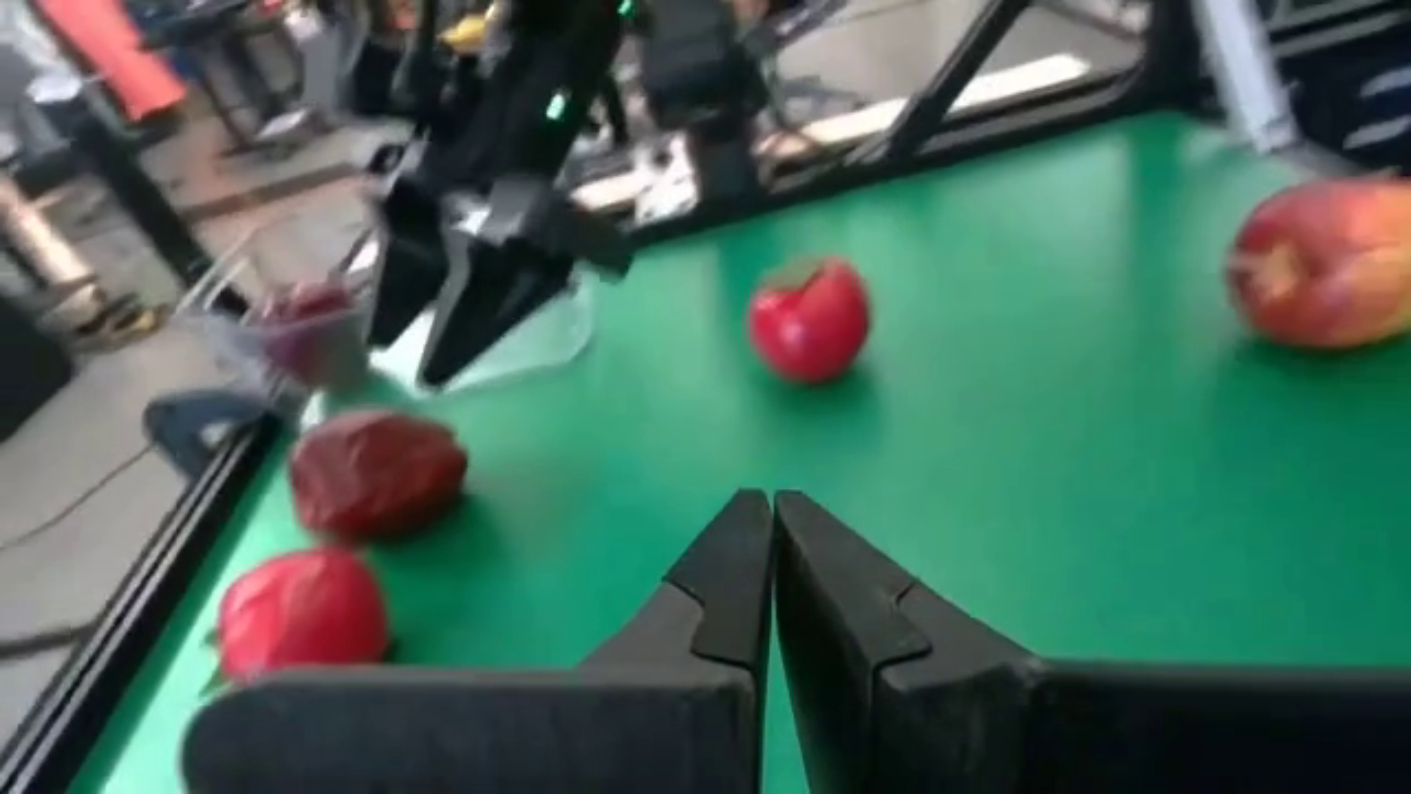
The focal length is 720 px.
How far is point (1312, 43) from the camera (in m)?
0.548
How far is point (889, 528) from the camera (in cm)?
31.7
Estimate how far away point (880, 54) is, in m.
3.469
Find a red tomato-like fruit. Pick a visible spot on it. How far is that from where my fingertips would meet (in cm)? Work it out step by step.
Where the fingertips would meet: at (777, 529), depth ≈ 11.0 cm
Red tomato-like fruit: at (810, 316), depth ≈ 36.9 cm
Ahead = object depth - fingertip depth = 36.9 - 11.0 = 25.9 cm
Right of the fingertips ≈ 4.1 cm
Down from the fingertips ≈ -6.4 cm
Total distance = sqrt(ahead^2 + right^2 + down^2) = sqrt(25.9^2 + 4.1^2 + (-6.4)^2) = 27.0 cm
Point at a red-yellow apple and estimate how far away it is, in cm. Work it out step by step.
Location: (1319, 254)
Edge pixels: (1318, 181), (1318, 347)
Size in pixels = 347 - 181 = 166 px
Real size ≈ 7.2 cm
Depth = focal length * real size / size in pixels = 720 * 7.2 / 166 = 31.2 cm
